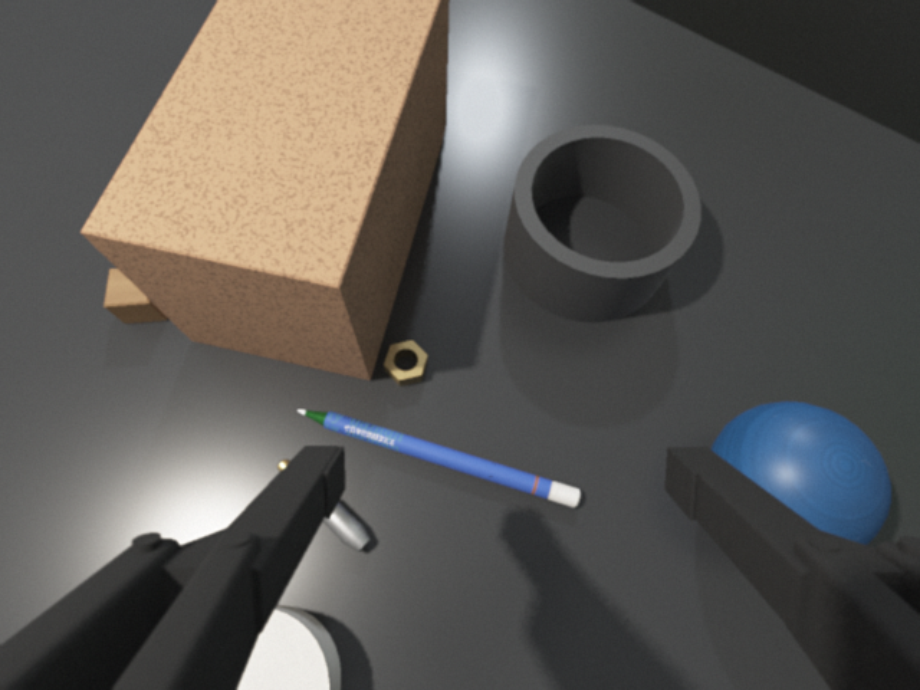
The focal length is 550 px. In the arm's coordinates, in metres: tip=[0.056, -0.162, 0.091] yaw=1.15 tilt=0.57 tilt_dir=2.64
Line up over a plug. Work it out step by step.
Plug: at (342, 523)
Going straight down, the gripper lands at: (475, 515)
Error right in the picture ~ -0.060 m
Error up in the picture ~ -0.006 m
Picture right, in the arm's axes = (cos(yaw), sin(yaw)) = (cos(1.15), sin(1.15)) = (0.408, 0.913)
Picture up, in the arm's axes = (-sin(yaw), cos(yaw)) = (-0.913, 0.408)
Move = error right * picture right + error up * picture up = -0.060 * (0.408, 0.913) + (-0.006) * (-0.913, 0.408) = (-0.019, -0.057) m
Goal = tip + move = (0.056, -0.162) + (-0.019, -0.057) = (0.037, -0.219) m
Distance to move = sqrt((-0.019)**2 + (-0.057)**2) = 0.060 m
Lined up before moving (within 0.02 m)? 0.060 >= 0.02, so no
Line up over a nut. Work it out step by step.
Nut: at (406, 351)
Going straight down, the gripper lands at: (475, 515)
Error right in the picture ~ -0.036 m
Error up in the picture ~ 0.078 m
Picture right, in the arm's axes = (cos(yaw), sin(yaw)) = (cos(1.15), sin(1.15)) = (0.408, 0.913)
Picture up, in the arm's axes = (-sin(yaw), cos(yaw)) = (-0.913, 0.408)
Move = error right * picture right + error up * picture up = -0.036 * (0.408, 0.913) + 0.078 * (-0.913, 0.408) = (-0.086, -0.001) m
Goal = tip + move = (0.056, -0.162) + (-0.086, -0.001) = (-0.030, -0.163) m
Distance to move = sqrt((-0.086)**2 + (-0.001)**2) = 0.086 m
Lined up before moving (within 0.02 m)? 0.086 >= 0.02, so no
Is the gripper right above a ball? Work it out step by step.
Ball: at (811, 466)
Going straight down, the gripper lands at: (475, 515)
Error right in the picture ~ 0.122 m
Error up in the picture ~ 0.012 m
Picture right, in the arm's axes = (cos(yaw), sin(yaw)) = (cos(1.15), sin(1.15)) = (0.408, 0.913)
Picture up, in the arm's axes = (-sin(yaw), cos(yaw)) = (-0.913, 0.408)
Move = error right * picture right + error up * picture up = 0.122 * (0.408, 0.913) + 0.012 * (-0.913, 0.408) = (0.039, 0.116) m
Goal = tip + move = (0.056, -0.162) + (0.039, 0.116) = (0.095, -0.046) m
Distance to move = sqrt(0.039**2 + 0.116**2) = 0.122 m
Lined up (within 0.02 m)? 0.122 >= 0.02, so no
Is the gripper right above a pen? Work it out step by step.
Pen: at (446, 457)
Going straight down, the gripper lands at: (475, 515)
Error right in the picture ~ -0.014 m
Error up in the picture ~ 0.024 m
Picture right, in the arm's axes = (cos(yaw), sin(yaw)) = (cos(1.15), sin(1.15)) = (0.408, 0.913)
Picture up, in the arm's axes = (-sin(yaw), cos(yaw)) = (-0.913, 0.408)
Move = error right * picture right + error up * picture up = -0.014 * (0.408, 0.913) + 0.024 * (-0.913, 0.408) = (-0.028, -0.003) m
Goal = tip + move = (0.056, -0.162) + (-0.028, -0.003) = (0.028, -0.165) m
Distance to move = sqrt((-0.028)**2 + (-0.003)**2) = 0.028 m
Lined up (within 0.02 m)? 0.028 >= 0.02, so no
